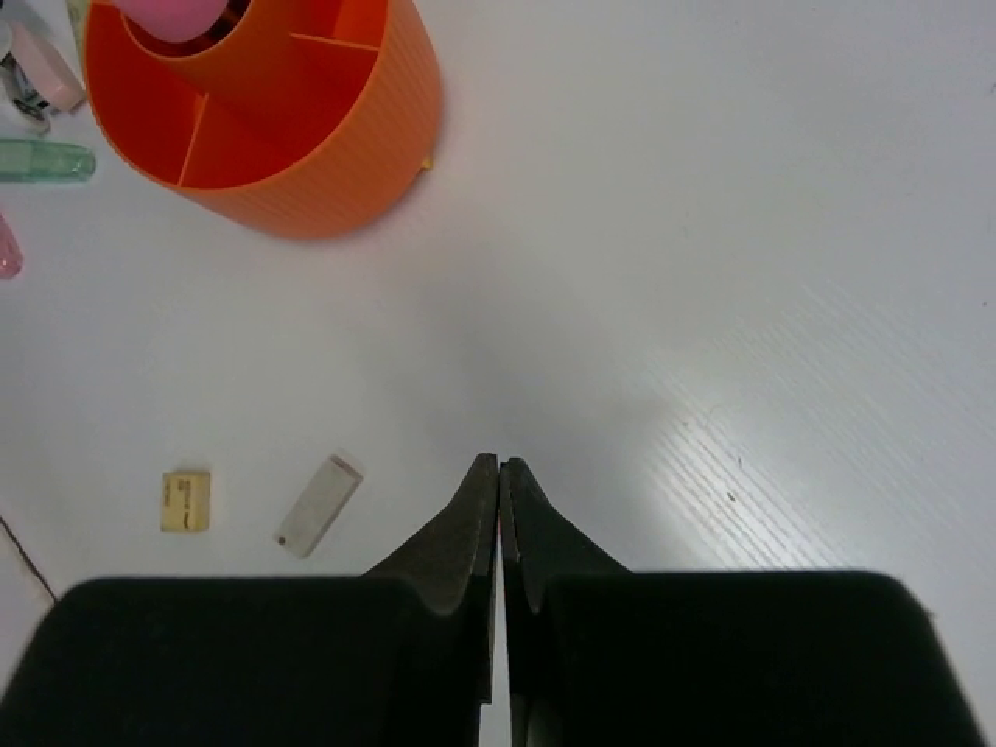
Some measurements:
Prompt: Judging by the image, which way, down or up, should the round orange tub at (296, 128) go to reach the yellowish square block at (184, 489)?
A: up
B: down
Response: B

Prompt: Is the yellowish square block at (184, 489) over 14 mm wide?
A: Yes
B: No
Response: A

